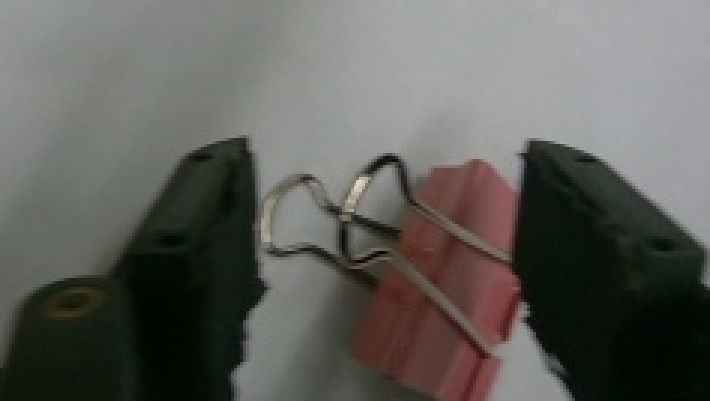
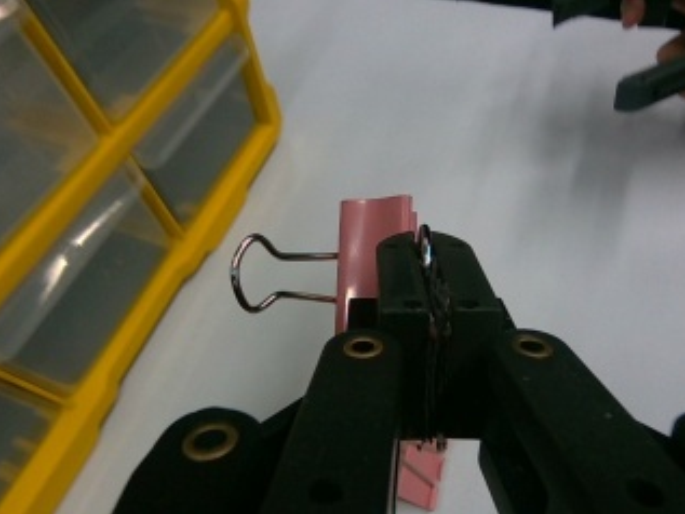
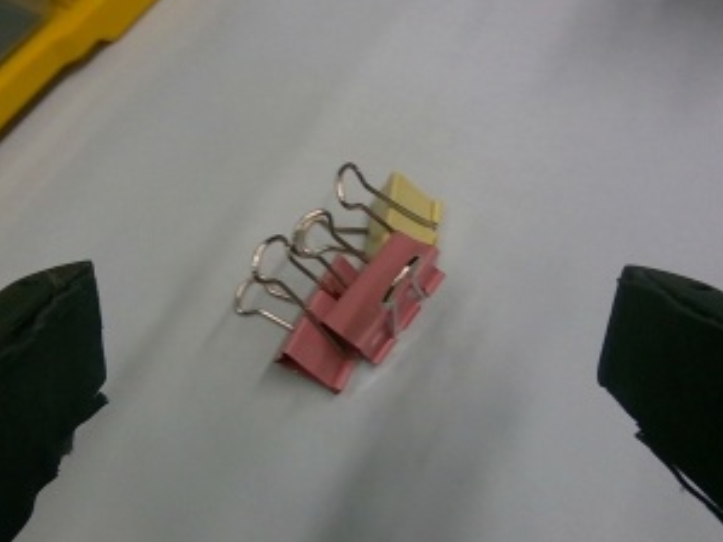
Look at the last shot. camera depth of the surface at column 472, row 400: 193 millimetres
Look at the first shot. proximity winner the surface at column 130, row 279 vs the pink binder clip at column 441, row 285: the surface at column 130, row 279
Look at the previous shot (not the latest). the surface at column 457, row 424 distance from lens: 82 millimetres
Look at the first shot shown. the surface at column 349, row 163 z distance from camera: 140 millimetres
